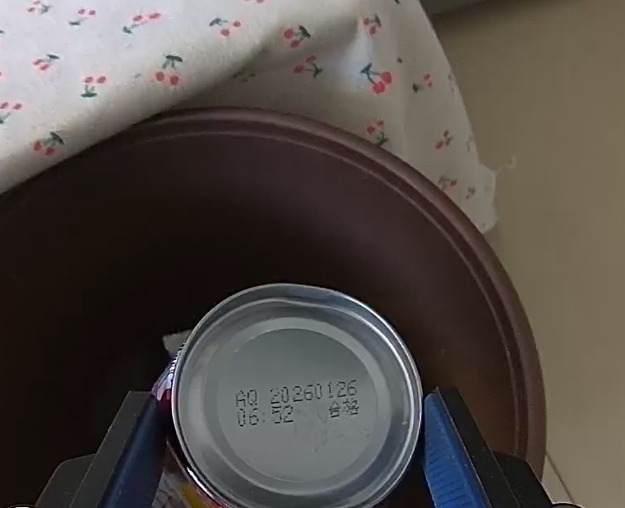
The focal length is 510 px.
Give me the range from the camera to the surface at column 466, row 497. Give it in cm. 8.5 centimeters
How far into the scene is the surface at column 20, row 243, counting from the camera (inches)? 9.7 inches
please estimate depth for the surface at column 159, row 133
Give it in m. 0.243 meters
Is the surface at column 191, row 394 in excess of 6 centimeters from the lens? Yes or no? yes
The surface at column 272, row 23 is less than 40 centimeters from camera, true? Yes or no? yes
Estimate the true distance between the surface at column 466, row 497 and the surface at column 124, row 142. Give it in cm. 20.5 centimeters
